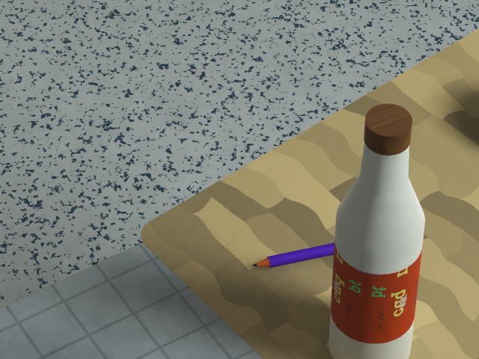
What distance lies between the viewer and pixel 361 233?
115.6 centimetres

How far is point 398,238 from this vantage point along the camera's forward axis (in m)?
1.156

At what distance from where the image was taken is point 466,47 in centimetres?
150.2

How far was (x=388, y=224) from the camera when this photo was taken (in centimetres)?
114.9

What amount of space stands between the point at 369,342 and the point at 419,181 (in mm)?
206

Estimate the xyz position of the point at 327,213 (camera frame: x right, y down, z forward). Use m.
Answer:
(0.069, 0.027, 1.369)

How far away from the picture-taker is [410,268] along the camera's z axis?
3.880ft

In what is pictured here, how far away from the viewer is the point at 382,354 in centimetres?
123.9

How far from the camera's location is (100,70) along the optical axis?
263.6cm

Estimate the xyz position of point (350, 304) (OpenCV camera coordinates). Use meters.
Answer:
(0.077, 0.086, 1.207)

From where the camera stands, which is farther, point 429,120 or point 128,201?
point 128,201

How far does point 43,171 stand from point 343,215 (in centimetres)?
137.0

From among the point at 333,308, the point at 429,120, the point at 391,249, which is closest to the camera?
the point at 391,249

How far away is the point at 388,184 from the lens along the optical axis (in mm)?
1132

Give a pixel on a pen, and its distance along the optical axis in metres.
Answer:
(297, 256), 1.328 metres

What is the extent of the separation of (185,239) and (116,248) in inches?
41.27

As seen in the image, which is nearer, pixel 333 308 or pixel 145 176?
pixel 333 308

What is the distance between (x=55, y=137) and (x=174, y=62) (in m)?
0.234
